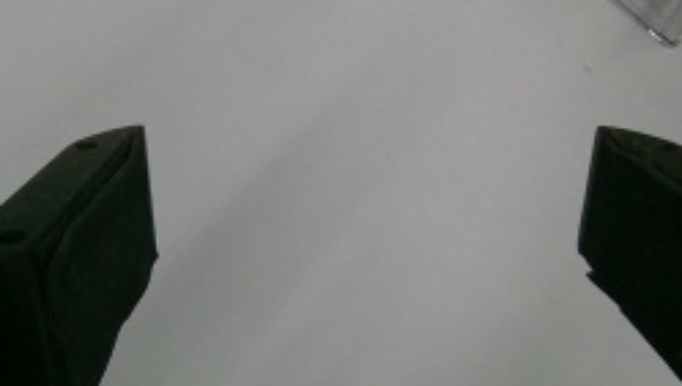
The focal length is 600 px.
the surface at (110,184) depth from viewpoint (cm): 8.4
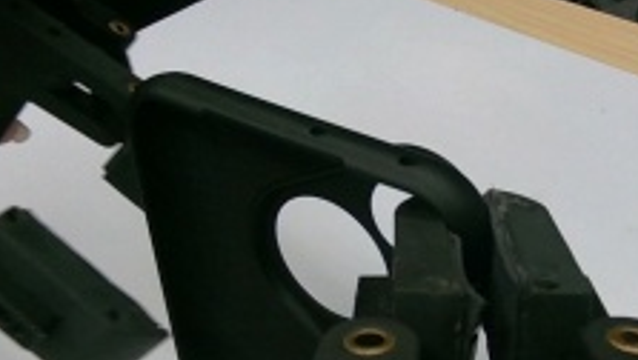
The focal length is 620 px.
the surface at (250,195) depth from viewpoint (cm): 12.2
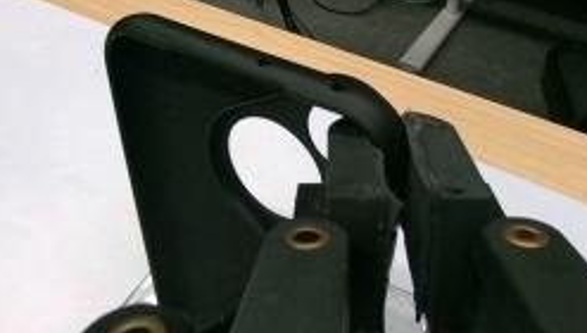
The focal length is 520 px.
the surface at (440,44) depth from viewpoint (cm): 152.8
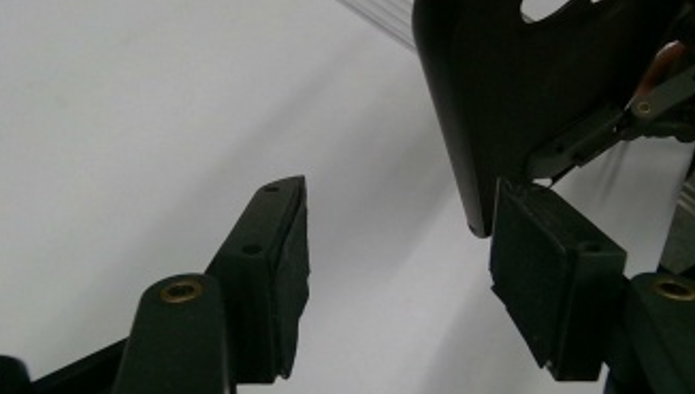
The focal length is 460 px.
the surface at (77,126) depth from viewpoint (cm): 26.4
